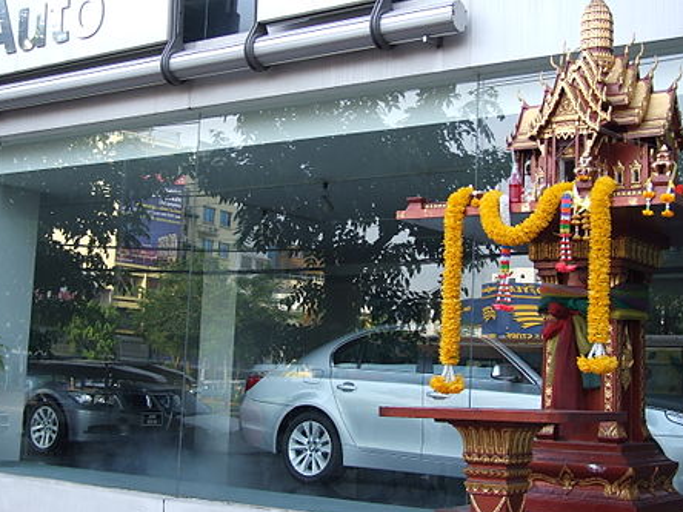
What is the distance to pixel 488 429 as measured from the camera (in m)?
4.77

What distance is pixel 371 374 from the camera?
7837 millimetres

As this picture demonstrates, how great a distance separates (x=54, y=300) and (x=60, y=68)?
7.41 ft

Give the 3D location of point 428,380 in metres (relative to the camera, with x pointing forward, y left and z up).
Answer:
(7.55, -0.62, -0.88)

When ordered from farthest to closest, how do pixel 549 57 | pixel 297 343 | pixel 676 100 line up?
pixel 297 343 > pixel 549 57 > pixel 676 100

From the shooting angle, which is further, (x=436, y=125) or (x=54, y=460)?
(x=54, y=460)

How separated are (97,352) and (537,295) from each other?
459 centimetres

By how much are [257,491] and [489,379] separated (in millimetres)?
2135

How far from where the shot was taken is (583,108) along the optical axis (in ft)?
18.4

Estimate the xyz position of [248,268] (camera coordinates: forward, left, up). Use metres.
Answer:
(8.68, 0.76, -0.10)

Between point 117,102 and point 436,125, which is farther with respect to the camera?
point 117,102

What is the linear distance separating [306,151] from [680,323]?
126 inches

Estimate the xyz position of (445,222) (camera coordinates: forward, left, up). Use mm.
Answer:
(5711, -559, 182)

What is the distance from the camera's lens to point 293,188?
27.9 feet

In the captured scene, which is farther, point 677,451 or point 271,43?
point 271,43

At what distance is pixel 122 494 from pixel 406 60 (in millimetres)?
4106

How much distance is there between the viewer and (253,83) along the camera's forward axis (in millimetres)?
8350

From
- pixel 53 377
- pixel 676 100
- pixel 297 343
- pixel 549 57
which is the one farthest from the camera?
pixel 53 377

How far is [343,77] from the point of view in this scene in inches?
308

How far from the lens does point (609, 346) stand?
5.67 meters

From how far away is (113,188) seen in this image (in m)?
9.68

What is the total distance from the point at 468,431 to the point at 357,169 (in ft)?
12.0

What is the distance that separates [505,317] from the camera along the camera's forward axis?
7.03 meters
